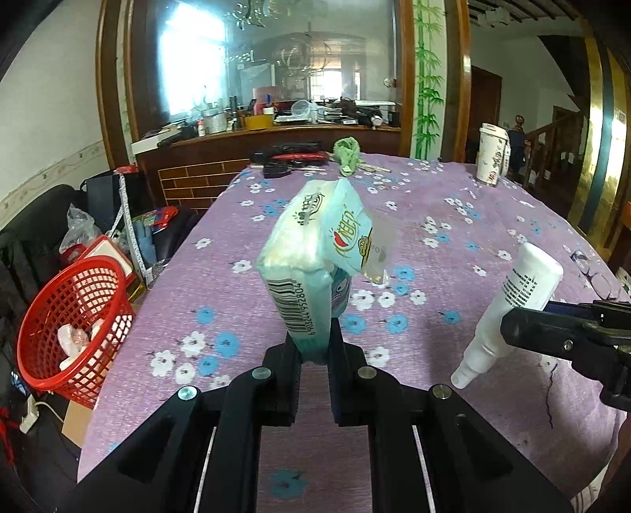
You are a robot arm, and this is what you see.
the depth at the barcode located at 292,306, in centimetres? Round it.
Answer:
roughly 8 cm
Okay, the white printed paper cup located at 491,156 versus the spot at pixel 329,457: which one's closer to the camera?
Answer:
the spot at pixel 329,457
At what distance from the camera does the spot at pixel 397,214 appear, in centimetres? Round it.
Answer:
roughly 38 cm
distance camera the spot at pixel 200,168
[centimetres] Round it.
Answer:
roughly 90 cm
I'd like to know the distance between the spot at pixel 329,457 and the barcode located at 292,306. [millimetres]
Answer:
roughly 124 mm
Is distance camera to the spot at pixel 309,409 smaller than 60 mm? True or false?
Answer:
false
